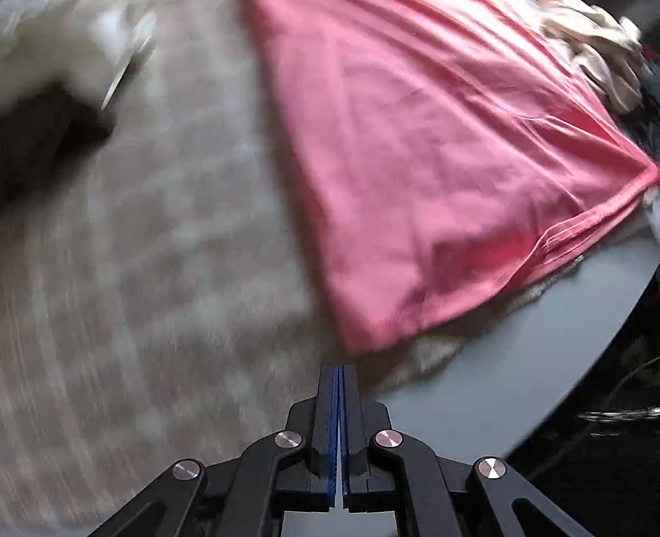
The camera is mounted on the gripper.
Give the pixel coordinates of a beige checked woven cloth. (x=120, y=299)
